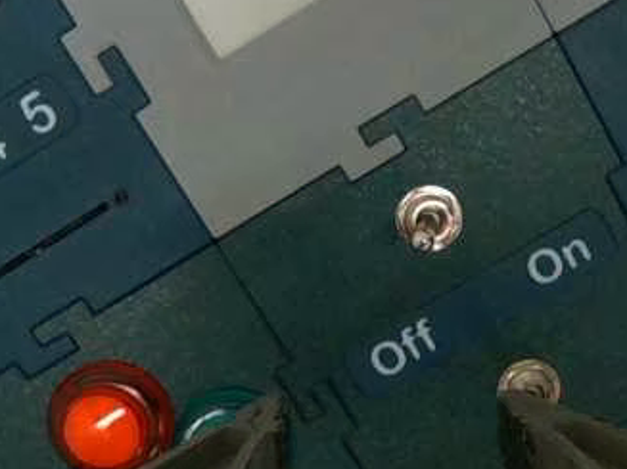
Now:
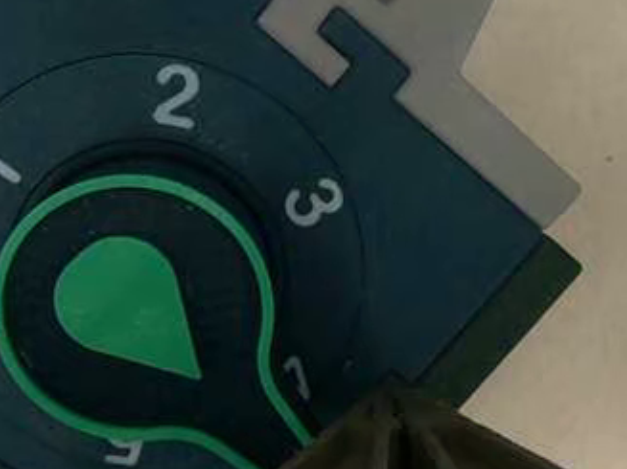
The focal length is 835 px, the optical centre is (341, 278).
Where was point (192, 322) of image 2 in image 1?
out of view
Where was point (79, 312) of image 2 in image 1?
out of view
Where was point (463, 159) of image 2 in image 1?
out of view
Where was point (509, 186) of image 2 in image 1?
out of view
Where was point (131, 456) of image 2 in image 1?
out of view
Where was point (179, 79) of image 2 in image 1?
out of view
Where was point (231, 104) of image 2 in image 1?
out of view
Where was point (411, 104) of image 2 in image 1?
out of view
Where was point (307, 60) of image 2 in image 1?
out of view
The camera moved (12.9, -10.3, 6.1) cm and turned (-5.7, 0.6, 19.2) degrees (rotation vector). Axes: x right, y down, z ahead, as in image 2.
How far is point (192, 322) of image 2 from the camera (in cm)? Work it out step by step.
Match in image 1: out of view, so can't triangulate
Estimated depth ≈ 12.7 cm
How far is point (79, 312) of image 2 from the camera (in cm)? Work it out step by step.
Match in image 1: out of view, so can't triangulate
Estimated depth ≈ 12.4 cm
